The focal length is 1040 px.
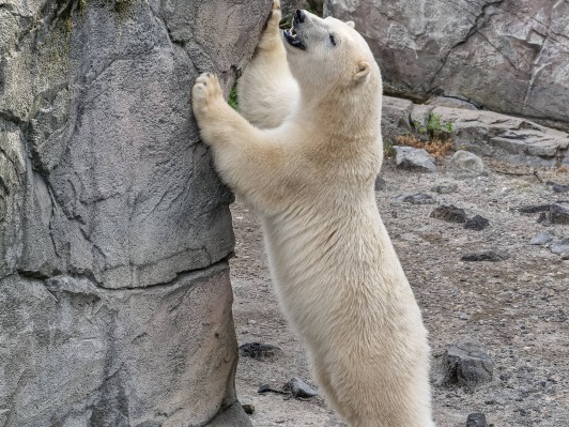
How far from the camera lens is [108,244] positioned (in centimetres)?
394

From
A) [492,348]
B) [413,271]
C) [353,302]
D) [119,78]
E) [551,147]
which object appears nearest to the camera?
[119,78]

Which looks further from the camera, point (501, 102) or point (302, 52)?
point (501, 102)

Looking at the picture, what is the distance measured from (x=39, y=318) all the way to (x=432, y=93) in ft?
30.1

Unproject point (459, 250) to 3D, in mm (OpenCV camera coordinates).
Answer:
(1377, 295, 8163)

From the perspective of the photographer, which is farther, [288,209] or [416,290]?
[416,290]

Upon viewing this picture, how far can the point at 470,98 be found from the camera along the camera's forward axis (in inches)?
479

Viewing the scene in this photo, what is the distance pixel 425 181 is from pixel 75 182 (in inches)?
261

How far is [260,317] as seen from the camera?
6.83m

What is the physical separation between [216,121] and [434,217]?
5.05 meters

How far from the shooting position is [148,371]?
13.6ft

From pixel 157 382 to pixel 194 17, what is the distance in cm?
145

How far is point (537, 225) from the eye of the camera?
877 centimetres

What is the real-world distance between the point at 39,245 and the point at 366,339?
150 cm

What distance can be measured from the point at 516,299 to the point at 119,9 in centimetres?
428

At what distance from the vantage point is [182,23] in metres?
4.01

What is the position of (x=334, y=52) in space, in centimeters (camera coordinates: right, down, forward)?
(21, -69, 450)

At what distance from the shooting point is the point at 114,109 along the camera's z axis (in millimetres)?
3849

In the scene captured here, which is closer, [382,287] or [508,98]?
[382,287]

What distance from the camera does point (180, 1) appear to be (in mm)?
3969

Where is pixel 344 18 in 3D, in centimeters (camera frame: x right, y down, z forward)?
(75, -240, 1286)

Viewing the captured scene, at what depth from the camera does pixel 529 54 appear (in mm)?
11784

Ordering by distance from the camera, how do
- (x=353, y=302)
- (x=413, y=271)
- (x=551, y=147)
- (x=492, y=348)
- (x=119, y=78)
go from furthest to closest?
(x=551, y=147)
(x=413, y=271)
(x=492, y=348)
(x=353, y=302)
(x=119, y=78)
